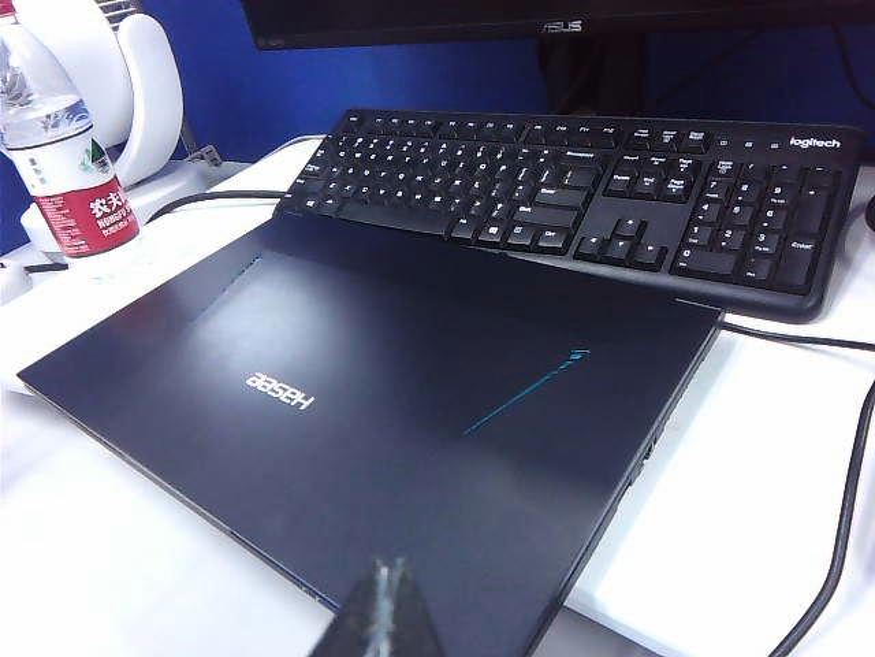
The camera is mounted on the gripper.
Can you tell me the distance from the gripper's fingers to the separate black keyboard at [718, 212] in cm? Answer in a sentence.
Distance from the claw tips to the separate black keyboard at [718, 212] is estimated at 37.2 centimeters.
Tell me the along-axis distance from the gripper's tips to the laptop at [357, 393]. I need it in cm. Answer in a sentence.
Moving straight along its axis, the tool tip reaches the level of the laptop at [357, 393] after 19.7 centimeters.
Operator check: the laptop at [357, 393] left or right of TCP? Answer in a sentence.
For alignment with the laptop at [357, 393], the direction of travel is left.
